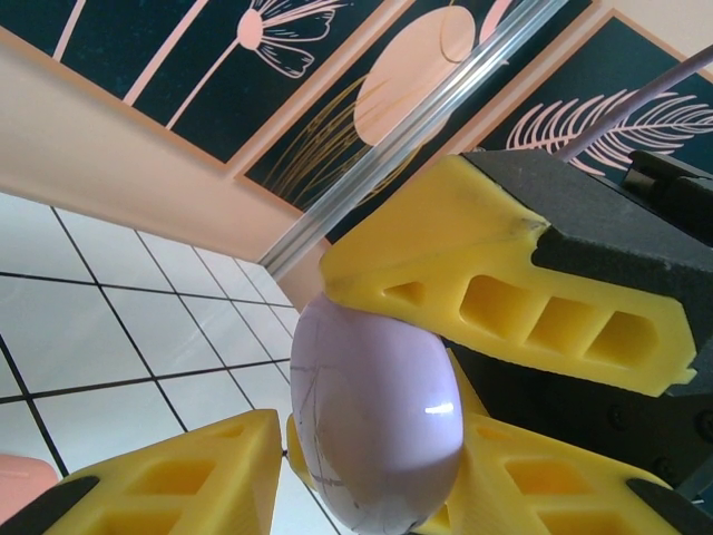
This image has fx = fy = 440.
<question>How much further away from here is the spot at [167, 205] than the spot at [88, 174] in cm? Roughly is fine.</question>
<answer>Around 11 centimetres.</answer>
<question>What distance is the spot at [626, 440] from the camera at in cm? Roughly is fine.</question>
<answer>Around 11 centimetres.</answer>
<question>Say the depth of the spot at [164, 47]. Use cm. Roughly is fine.</question>
<answer>Around 40 centimetres.</answer>
<question>I need to know which is nearer the camera, the spot at [291, 259] or the spot at [114, 96].</question>
<answer>The spot at [114, 96].</answer>
<question>Range to the spot at [665, 240] in cm? Roughly is fine.</question>
<answer>Around 7 centimetres.</answer>
